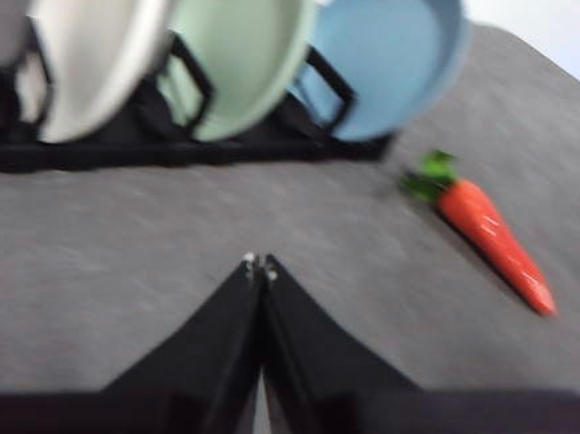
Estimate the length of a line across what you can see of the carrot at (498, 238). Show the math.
Actual size ≈ 15.3 cm
Opposite edges: (421, 167), (546, 282)
Size in pixels = √((546 − 421)² + (282 − 167)²) = 170 px
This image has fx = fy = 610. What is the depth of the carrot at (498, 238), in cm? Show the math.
Distance = focal length × actual size / size in pixels = 610 × 15.3 / 170 = 54.9 cm
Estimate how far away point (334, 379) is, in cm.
8.1
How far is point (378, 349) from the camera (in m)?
0.431
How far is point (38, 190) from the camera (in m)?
0.458
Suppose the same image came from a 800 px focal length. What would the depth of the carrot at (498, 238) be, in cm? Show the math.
Distance = focal length × actual size / size in pixels = 800 × 15.3 / 170 = 72.0 cm
